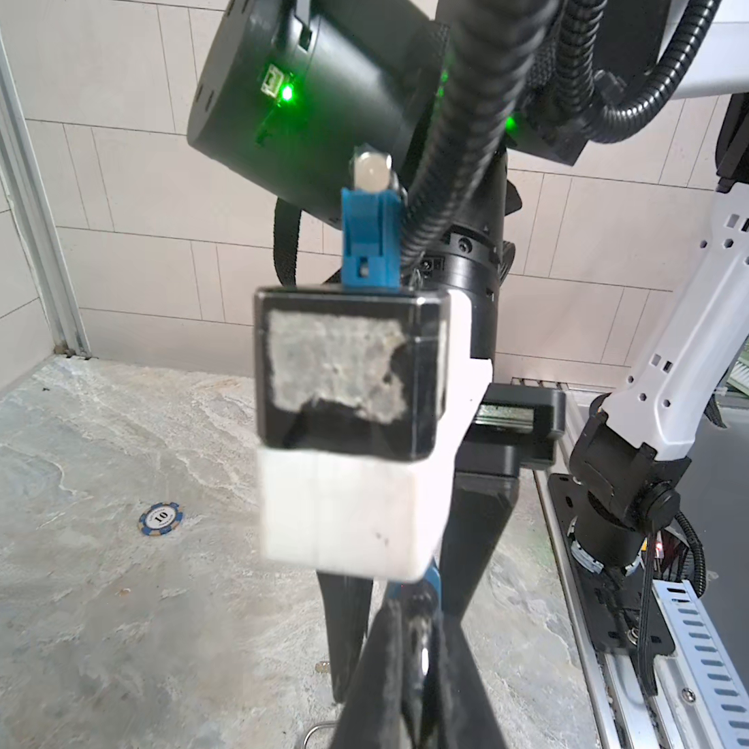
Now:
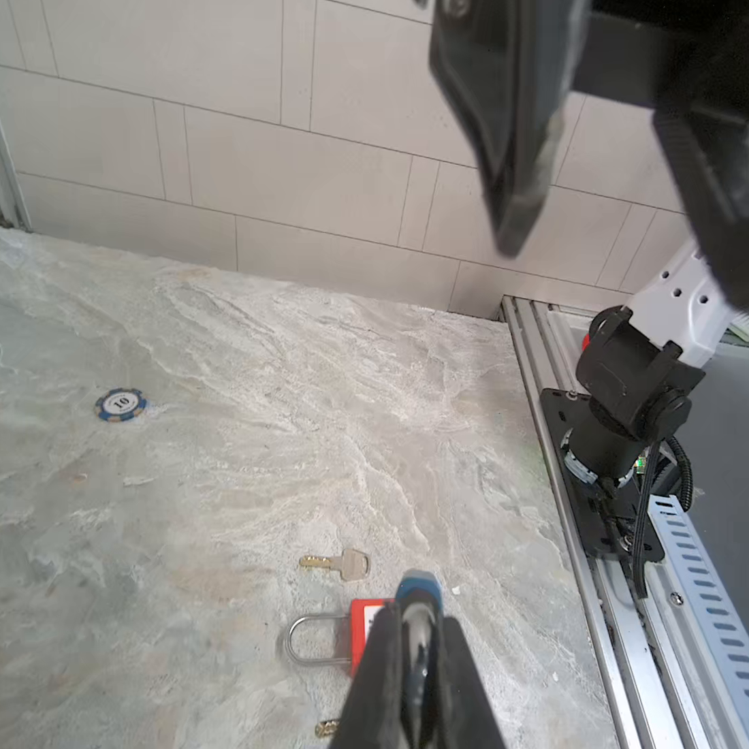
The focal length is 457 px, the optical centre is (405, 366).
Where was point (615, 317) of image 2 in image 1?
[596, 418]
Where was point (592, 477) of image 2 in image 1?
[598, 567]
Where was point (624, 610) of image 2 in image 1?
[634, 709]
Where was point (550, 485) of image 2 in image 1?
[558, 576]
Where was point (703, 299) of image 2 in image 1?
[666, 403]
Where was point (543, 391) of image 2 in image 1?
[551, 476]
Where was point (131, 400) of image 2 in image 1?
[169, 513]
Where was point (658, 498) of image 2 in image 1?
[670, 584]
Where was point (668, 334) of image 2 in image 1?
[641, 436]
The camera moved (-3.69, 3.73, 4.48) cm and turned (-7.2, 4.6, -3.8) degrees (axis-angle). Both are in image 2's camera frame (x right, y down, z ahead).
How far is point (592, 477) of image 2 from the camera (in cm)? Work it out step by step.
Same point in image 1: (598, 567)
Lens distortion: small, but non-square pixels can throw off triangulation
Depth by eye ≈ 43.9 cm
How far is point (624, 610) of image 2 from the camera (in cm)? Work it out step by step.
Same point in image 1: (634, 709)
Lens distortion: small, but non-square pixels can throw off triangulation
Depth by eye ≈ 35.9 cm
